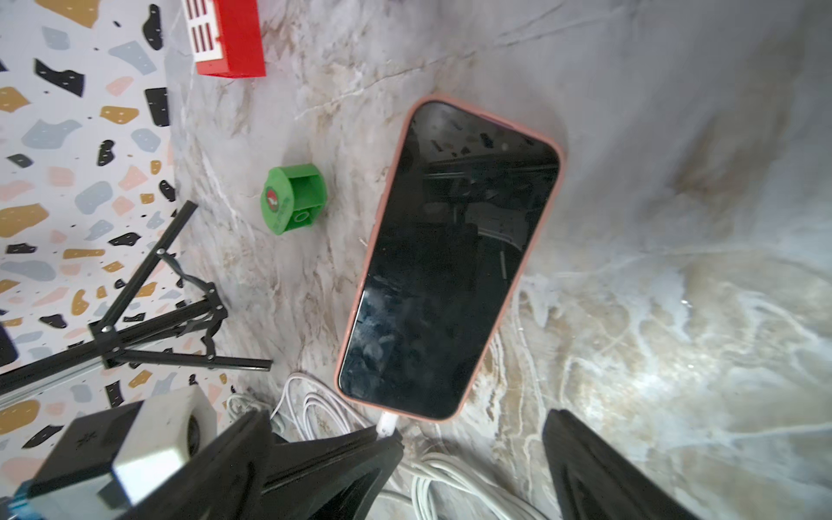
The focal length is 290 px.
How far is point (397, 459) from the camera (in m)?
0.173
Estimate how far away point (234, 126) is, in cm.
31.6
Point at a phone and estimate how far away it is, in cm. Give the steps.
Pixel: (450, 261)
Edge pixels: (369, 241), (511, 297)
Apparent size = sqrt((511 - 369)^2 + (297 - 241)^2) = 153 px
Actual size: about 7.1 cm
Distance from the camera = focal length * actual size / apparent size = 290 * 7.1 / 153 = 13.5 cm
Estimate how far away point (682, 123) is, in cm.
10.6
